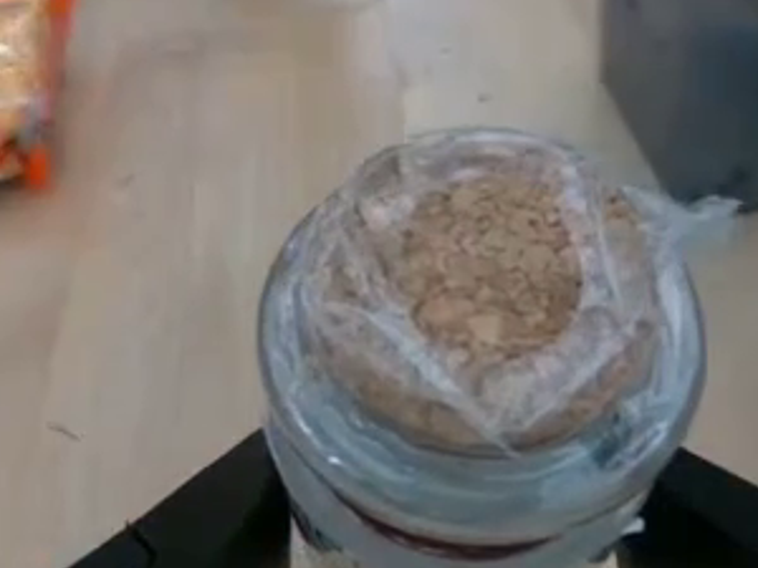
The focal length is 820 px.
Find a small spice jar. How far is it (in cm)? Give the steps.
Pixel: (478, 319)
Edge pixels: (268, 285), (650, 486)
Size in pixels = √((650 − 268)² + (486 − 285)²) = 432 px
Actual size ≈ 3.5 cm
Distance from the camera = focal length × actual size ÷ size in pixels = 820 × 3.5 ÷ 432 = 6.6 cm
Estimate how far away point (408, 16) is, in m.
0.43
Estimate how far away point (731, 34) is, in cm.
25.4
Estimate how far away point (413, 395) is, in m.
0.06
